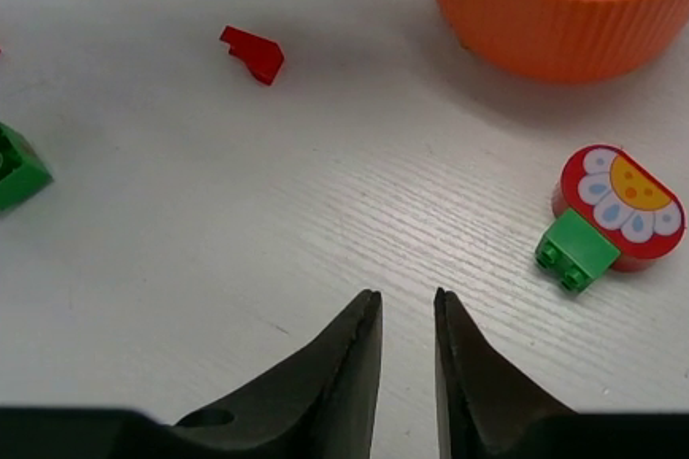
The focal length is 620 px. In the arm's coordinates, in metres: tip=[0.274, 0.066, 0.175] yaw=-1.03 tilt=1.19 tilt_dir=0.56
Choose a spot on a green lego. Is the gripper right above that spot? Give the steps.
Green lego: pixel (578, 251)
Where the gripper would land: (431, 369)
Gap right in the picture ~ 0.068 m
Gap up in the picture ~ 0.050 m
Picture right, in the arm's axes = (cos(yaw), sin(yaw)) = (cos(-1.03), sin(-1.03)) = (0.515, -0.857)
Picture up, in the arm's axes = (-sin(yaw), cos(yaw)) = (0.857, 0.515)
Move = gap right * picture right + gap up * picture up = 0.068 * (0.515, -0.857) + 0.050 * (0.857, 0.515) = (0.078, -0.033) m
Target = tip + move = (0.274, 0.066) + (0.078, -0.033) = (0.352, 0.033) m
Distance to move = sqrt(0.078**2 + (-0.033)**2) = 0.085 m
Lined up (within 0.02 m)? 0.085 >= 0.02, so no
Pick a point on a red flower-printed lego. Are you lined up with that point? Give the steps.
Red flower-printed lego: pixel (621, 204)
Where the gripper would land: (431, 369)
Gap right in the picture ~ 0.088 m
Gap up in the picture ~ 0.073 m
Picture right, in the arm's axes = (cos(yaw), sin(yaw)) = (cos(-1.03), sin(-1.03)) = (0.515, -0.857)
Picture up, in the arm's axes = (-sin(yaw), cos(yaw)) = (0.857, 0.515)
Move = gap right * picture right + gap up * picture up = 0.088 * (0.515, -0.857) + 0.073 * (0.857, 0.515) = (0.108, -0.038) m
Target = tip + move = (0.274, 0.066) + (0.108, -0.038) = (0.382, 0.028) m
Distance to move = sqrt(0.108**2 + (-0.038)**2) = 0.114 m
Lined up (within 0.02 m)? 0.114 >= 0.02, so no
